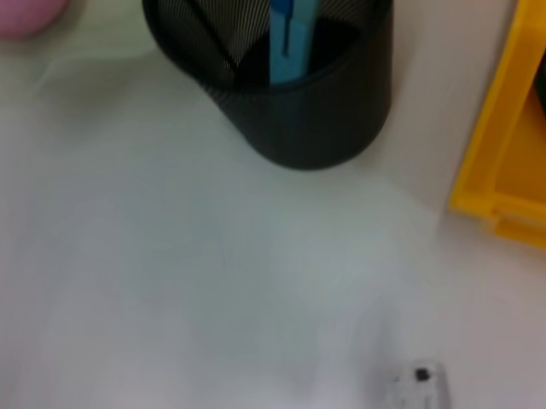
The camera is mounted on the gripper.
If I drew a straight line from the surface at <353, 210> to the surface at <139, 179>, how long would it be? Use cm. 11.2 cm
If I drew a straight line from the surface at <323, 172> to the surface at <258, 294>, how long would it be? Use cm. 6.6 cm
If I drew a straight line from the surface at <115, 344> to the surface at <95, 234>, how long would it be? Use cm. 5.7 cm
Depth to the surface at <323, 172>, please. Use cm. 24.9 cm
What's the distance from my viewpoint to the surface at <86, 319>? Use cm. 25.9 cm
